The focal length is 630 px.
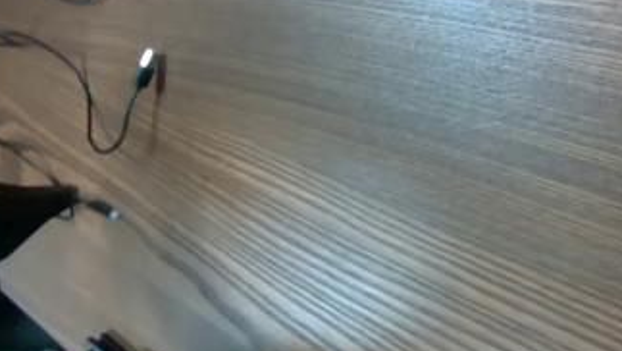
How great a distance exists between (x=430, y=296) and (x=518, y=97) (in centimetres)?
12.1

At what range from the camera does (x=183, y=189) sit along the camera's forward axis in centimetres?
49.8

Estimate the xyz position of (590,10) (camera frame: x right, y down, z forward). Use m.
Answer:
(0.127, -0.075, 0.278)

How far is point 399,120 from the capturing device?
0.354 metres

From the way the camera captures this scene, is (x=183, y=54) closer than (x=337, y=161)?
No

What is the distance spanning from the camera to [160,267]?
0.530 m

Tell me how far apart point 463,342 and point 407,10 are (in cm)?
18.5

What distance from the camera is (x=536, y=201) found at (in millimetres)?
302

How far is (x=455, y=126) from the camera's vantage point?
330 mm

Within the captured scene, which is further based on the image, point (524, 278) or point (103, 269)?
point (103, 269)

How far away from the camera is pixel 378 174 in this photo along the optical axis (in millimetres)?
367

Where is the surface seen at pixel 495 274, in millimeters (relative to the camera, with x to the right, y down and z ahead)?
(97, 52, 321)

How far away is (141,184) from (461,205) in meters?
0.305

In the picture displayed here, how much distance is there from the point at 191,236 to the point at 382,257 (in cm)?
18.7

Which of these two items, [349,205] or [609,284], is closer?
[609,284]

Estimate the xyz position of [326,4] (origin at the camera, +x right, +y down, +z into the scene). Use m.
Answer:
(0.010, -0.103, 0.383)

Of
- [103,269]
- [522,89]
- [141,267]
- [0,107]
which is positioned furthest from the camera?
[0,107]

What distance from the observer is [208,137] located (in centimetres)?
47.1

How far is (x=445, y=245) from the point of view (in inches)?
13.38

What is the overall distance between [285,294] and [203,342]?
0.111 meters

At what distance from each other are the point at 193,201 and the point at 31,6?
0.996ft

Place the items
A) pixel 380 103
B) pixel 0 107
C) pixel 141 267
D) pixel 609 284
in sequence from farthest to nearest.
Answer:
pixel 0 107, pixel 141 267, pixel 380 103, pixel 609 284

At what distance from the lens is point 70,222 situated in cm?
63.2
